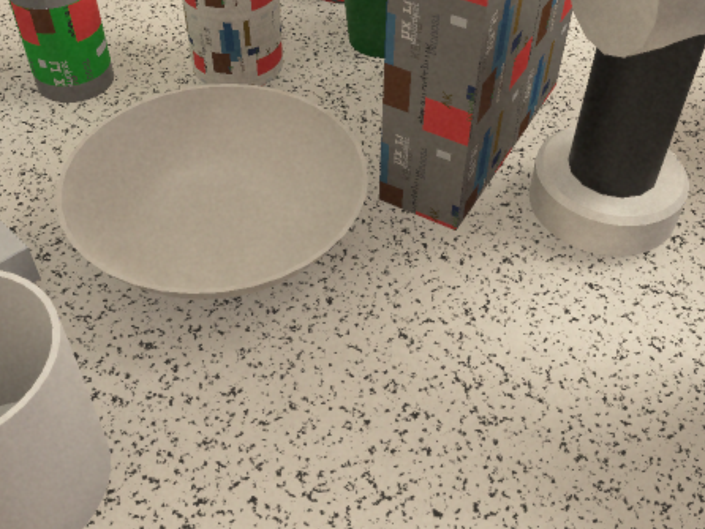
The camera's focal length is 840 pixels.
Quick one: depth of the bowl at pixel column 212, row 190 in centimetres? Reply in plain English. Somewhere near 55.3 cm.
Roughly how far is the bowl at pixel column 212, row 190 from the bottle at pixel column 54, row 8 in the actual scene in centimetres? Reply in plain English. Roughly 16.3 cm in a straight line.
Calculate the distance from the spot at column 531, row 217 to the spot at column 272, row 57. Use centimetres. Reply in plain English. Roughly 22.7 cm in a straight line.
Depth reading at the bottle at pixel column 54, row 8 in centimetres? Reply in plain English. About 56.2 cm.
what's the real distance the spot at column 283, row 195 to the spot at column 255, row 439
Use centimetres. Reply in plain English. 17.6 cm
